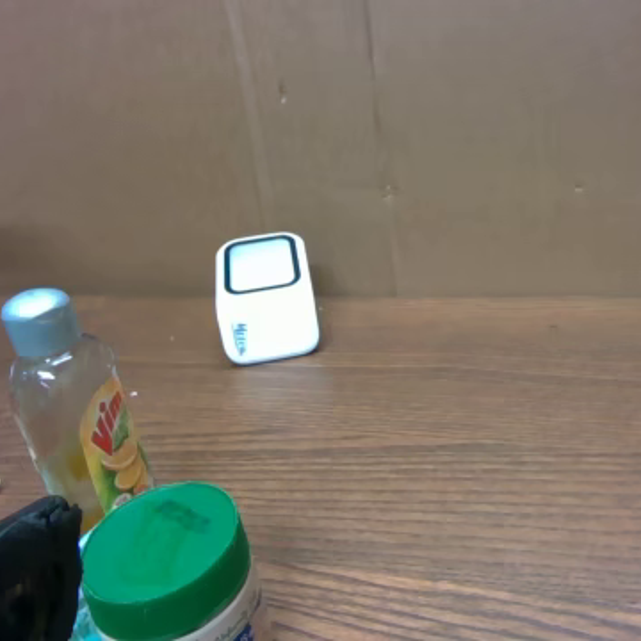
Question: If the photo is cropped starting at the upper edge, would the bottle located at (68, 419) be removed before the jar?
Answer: yes

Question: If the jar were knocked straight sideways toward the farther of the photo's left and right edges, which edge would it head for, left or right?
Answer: right

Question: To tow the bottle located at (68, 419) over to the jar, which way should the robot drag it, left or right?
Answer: right

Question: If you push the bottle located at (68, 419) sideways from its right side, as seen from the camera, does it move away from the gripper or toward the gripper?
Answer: away from the gripper

